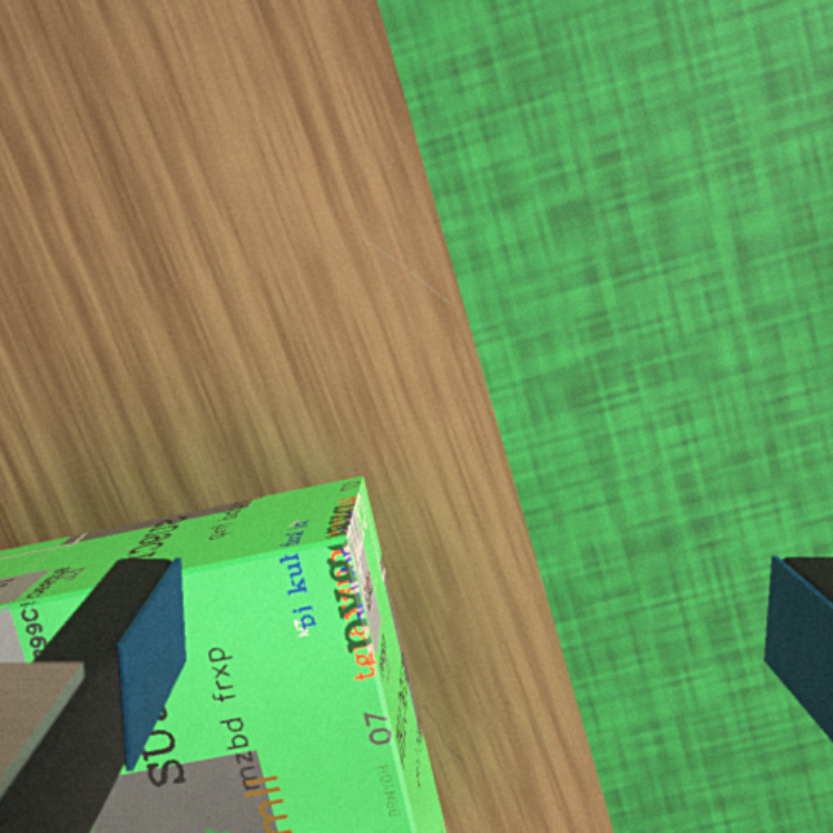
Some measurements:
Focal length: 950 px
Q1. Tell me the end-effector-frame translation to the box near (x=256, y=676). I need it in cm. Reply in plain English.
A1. 3.5 centimeters to the left, 2.6 centimeters down and 3.2 centimeters forward in the hand's frame.

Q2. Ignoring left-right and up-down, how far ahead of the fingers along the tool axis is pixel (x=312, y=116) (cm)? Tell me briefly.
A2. 7.8 centimeters from the fingertips.

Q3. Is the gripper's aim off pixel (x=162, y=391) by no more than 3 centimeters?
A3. no

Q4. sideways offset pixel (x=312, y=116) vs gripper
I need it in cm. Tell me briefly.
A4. For pixel (x=312, y=116): 2.8 centimeters to the left.

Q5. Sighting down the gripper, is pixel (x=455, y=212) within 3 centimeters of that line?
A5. no

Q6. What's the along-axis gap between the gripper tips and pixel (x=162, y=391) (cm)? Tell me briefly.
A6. That'd be 7.8 centimeters.

